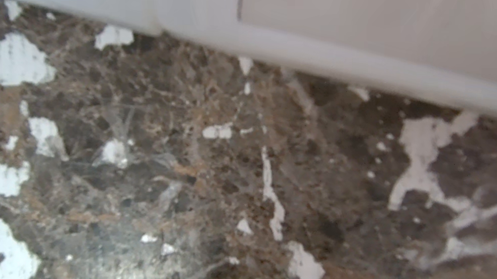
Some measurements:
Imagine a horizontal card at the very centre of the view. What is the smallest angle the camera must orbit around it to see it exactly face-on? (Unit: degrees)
Approximately 5°

